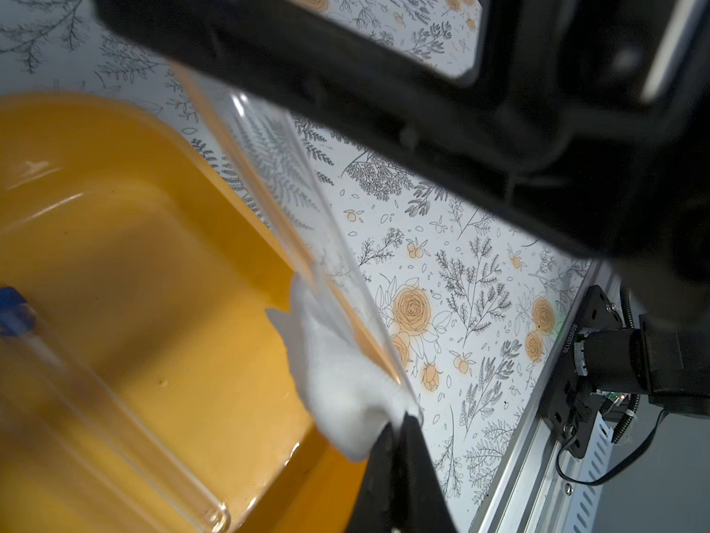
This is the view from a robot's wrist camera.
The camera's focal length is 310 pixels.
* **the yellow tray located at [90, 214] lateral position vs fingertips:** 17.5 cm to the left.
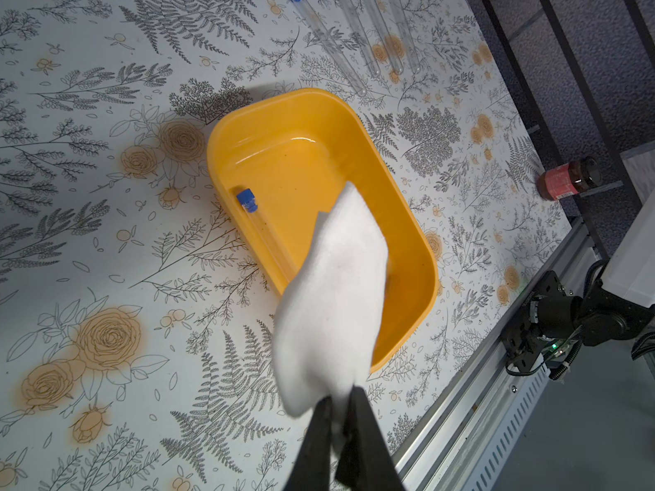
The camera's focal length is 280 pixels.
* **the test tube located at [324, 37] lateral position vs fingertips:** 1.8 cm to the left.
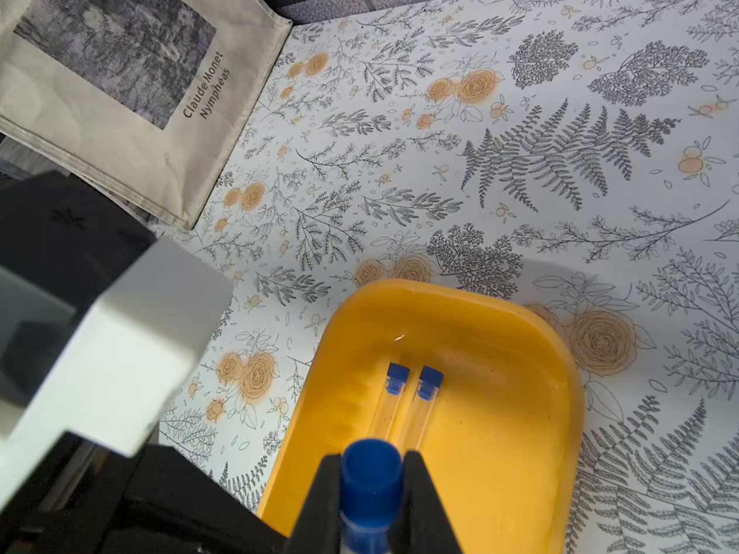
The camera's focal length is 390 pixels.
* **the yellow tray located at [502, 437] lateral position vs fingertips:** 8.6 cm to the right.
